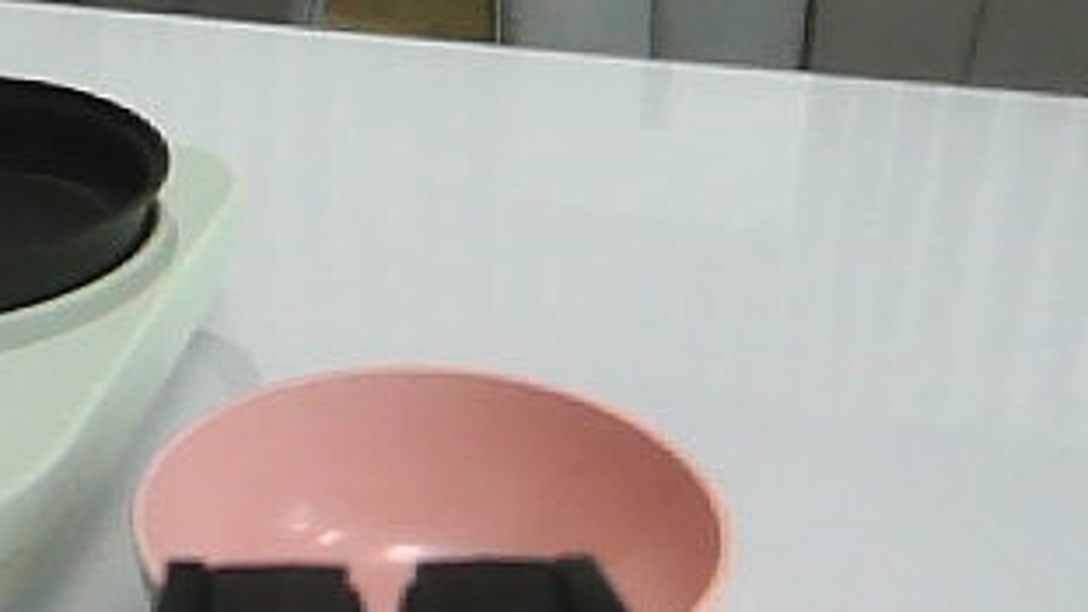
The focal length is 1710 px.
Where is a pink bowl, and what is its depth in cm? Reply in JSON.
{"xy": [379, 473], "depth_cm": 43.7}
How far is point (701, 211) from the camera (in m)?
0.70
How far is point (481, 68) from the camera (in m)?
0.87
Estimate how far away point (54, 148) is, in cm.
57.2
